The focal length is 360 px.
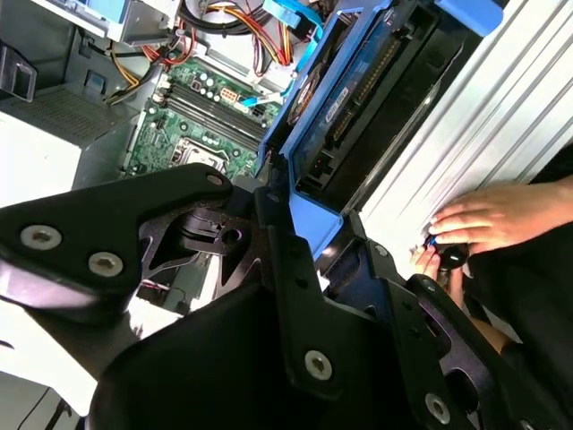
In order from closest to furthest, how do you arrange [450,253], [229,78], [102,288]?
[102,288], [229,78], [450,253]

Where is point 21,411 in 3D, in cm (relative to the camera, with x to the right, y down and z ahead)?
(-95.2, 71.4, 126.5)

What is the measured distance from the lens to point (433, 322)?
11.1cm

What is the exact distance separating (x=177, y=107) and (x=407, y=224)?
14.56 inches

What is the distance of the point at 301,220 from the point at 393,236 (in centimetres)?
45.0

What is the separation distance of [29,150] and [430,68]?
1.166 feet

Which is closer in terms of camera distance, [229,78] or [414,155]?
[229,78]

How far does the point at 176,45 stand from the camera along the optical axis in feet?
1.325

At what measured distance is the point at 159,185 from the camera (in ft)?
0.308

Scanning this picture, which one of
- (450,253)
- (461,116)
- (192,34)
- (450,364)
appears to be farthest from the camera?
(450,253)

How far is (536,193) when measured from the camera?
481 mm

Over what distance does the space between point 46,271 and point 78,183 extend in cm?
34.7

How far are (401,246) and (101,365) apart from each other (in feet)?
1.795

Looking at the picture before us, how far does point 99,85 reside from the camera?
0.442 m

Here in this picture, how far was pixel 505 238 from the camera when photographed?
485 mm

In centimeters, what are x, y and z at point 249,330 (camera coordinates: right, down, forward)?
(-0.7, 2.4, 7.4)

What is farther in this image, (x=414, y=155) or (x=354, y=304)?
(x=414, y=155)

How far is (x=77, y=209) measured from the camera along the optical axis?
7.5cm

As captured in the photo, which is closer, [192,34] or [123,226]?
[123,226]

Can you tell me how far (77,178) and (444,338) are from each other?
36.2 centimetres

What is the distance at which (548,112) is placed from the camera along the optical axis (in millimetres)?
461

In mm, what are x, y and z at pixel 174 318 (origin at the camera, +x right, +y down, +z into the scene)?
(-127, 120, 404)

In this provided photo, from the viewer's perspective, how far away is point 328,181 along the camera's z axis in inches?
5.49
